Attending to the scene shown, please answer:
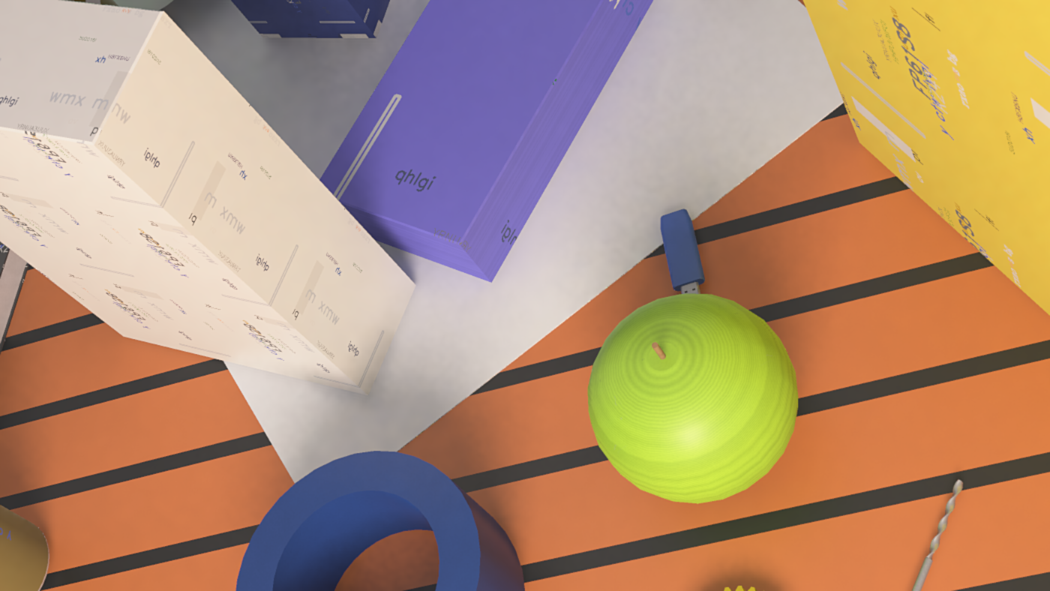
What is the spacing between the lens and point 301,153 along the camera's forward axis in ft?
2.85

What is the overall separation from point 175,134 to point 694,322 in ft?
0.69

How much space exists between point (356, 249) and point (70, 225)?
12.5cm

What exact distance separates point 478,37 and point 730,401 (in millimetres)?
260

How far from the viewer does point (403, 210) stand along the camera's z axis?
0.78 m

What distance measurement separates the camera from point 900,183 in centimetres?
72.9

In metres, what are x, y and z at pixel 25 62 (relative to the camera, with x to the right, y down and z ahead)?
(-0.190, -0.088, 0.638)

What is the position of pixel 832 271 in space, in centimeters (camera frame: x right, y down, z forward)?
(13.2, -1.0, 72.2)

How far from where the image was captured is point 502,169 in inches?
30.17

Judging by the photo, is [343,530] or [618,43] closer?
[343,530]

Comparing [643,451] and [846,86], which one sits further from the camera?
[846,86]

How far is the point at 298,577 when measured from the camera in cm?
71.6

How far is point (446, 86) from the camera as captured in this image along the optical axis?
80.2 centimetres

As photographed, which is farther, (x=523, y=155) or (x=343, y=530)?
(x=523, y=155)

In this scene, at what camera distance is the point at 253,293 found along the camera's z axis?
699 mm

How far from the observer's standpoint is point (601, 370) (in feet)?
2.17

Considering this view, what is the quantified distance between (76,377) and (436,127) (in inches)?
9.17

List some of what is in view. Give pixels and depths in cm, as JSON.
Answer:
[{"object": "box", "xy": [179, 201], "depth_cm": 64.8}]
